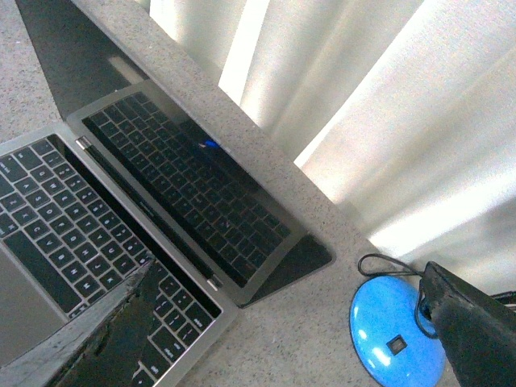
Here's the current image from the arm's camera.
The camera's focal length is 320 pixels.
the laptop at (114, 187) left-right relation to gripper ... left
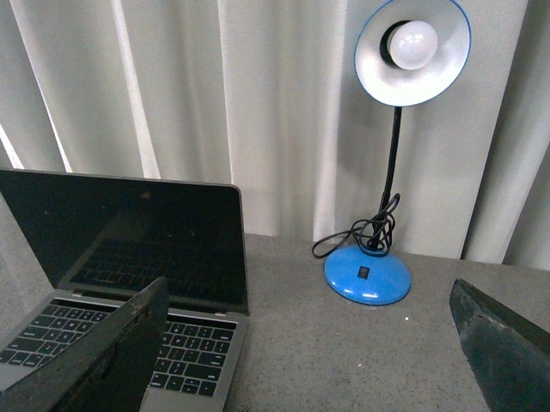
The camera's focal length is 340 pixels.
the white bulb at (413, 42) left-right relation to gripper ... right
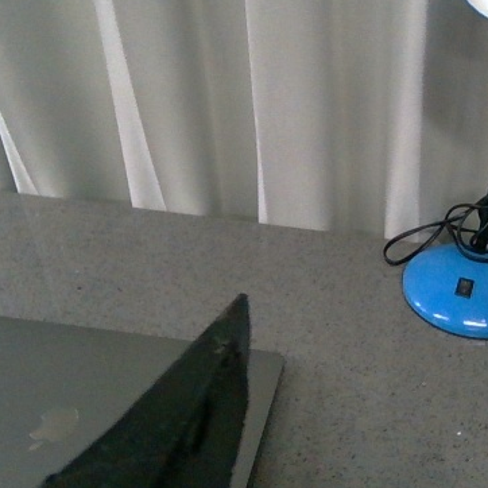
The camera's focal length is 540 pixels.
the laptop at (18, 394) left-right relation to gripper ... left
